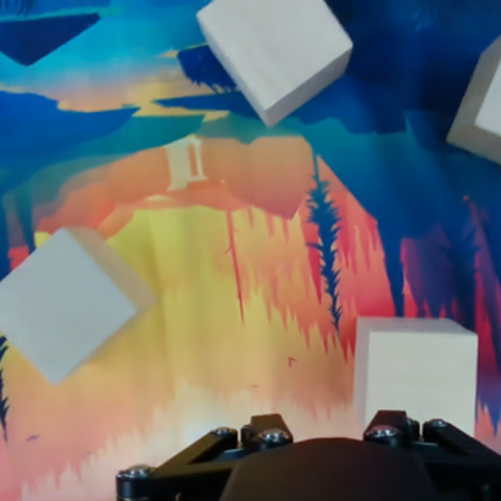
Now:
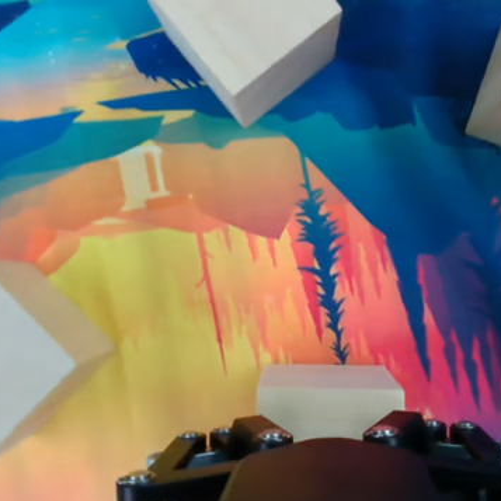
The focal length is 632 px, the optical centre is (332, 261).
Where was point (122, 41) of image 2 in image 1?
[174, 51]
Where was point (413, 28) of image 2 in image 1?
[409, 54]
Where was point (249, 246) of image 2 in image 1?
[267, 224]
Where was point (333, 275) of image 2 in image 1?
[333, 251]
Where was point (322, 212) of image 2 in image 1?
[327, 200]
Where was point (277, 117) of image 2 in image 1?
[296, 120]
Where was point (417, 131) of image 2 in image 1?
[407, 137]
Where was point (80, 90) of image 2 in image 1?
[138, 90]
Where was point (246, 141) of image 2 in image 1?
[270, 138]
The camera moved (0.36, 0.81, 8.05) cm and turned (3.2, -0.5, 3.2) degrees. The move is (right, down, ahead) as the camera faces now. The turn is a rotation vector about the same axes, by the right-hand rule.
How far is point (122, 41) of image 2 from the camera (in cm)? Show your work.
In image 1: (174, 51)
Lens distortion: small
Corrected for the turn = (174, 51) rotated by (-3.2, 0.5, -3.2) degrees = (172, 99)
Parallax in y = 99 - 41 = 58 px
Pixels from centre = 99 - 261 = -162 px
Depth = (focal length * move down - pixels from centre * move ahead) / parallax = (632 * 0.81 - (-162) * 8.05) / 58 = (511.92 - (-1304.1)) / 58 = 1816.02 / 58 = 31.3 cm
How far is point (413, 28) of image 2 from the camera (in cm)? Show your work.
In image 1: (409, 54)
Lens distortion: small
Corrected for the turn = (409, 54) rotated by (-3.2, 0.5, -3.2) degrees = (403, 88)
Parallax in y = 88 - 28 = 60 px
Pixels from centre = 88 - 261 = -173 px
Depth = (focal length * move down - pixels from centre * move ahead) / parallax = (632 * 0.81 - (-173) * 8.05) / 60 = (511.92 - (-1392.65)) / 60 = 1904.57 / 60 = 31.7 cm
